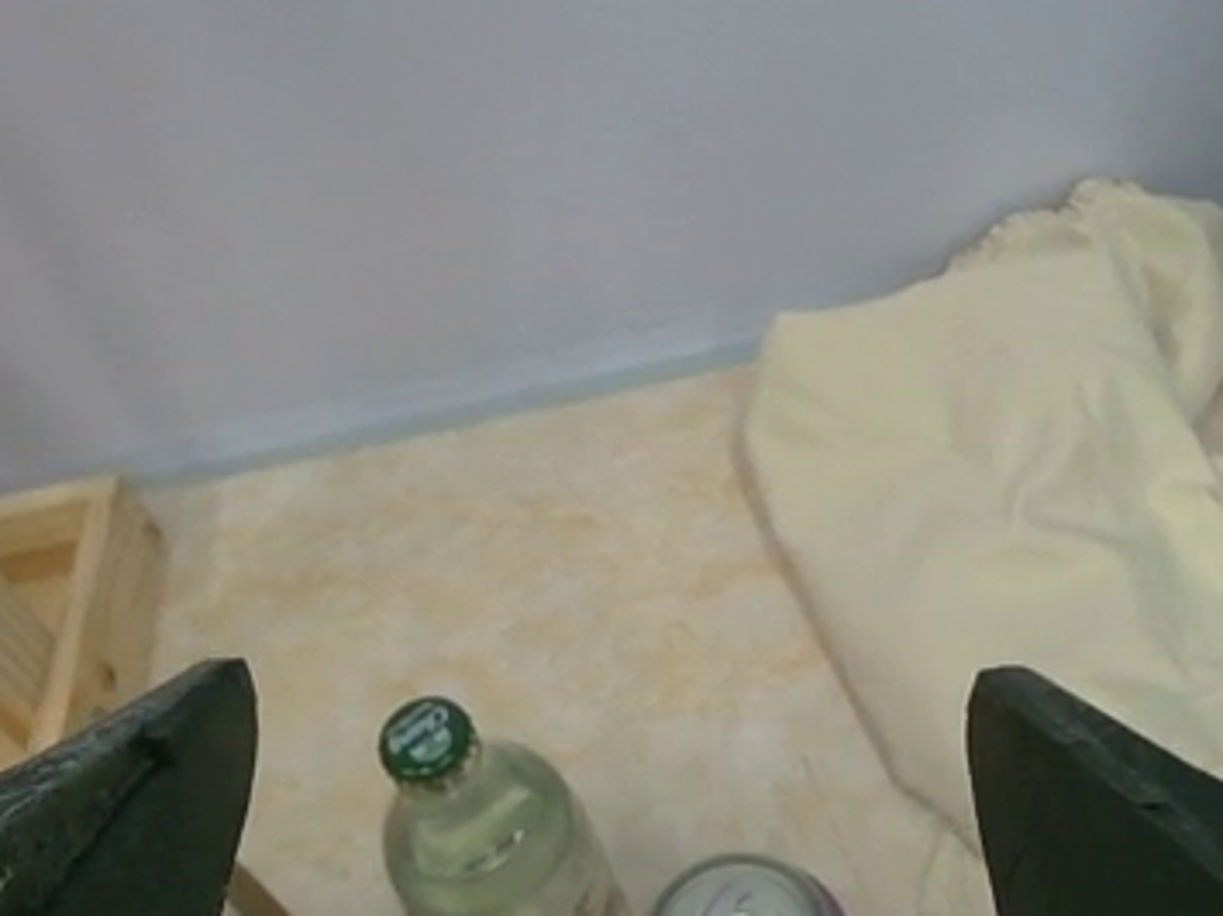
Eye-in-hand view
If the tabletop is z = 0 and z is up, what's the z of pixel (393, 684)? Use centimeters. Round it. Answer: Pixel (393, 684) is 0 centimeters above the tabletop.
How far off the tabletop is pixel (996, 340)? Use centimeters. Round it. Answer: Relative to the tabletop, the height of pixel (996, 340) is 7 centimeters.
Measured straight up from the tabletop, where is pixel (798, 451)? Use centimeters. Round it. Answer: Relative to the tabletop, the height of pixel (798, 451) is 4 centimeters.
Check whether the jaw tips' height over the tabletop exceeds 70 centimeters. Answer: No
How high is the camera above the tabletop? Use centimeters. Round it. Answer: The lens's height over the tabletop is 48 centimeters.
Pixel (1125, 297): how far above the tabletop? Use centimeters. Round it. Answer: Measured up from the tabletop, pixel (1125, 297) is at 7 centimeters.
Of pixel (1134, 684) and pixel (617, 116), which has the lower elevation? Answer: Of pixel (1134, 684) and pixel (617, 116), pixel (1134, 684) is lower.
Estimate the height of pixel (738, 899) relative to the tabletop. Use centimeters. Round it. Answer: Pixel (738, 899) is 11 centimeters above the tabletop.
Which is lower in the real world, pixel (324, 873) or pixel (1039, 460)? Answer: The one that's lower is pixel (324, 873).
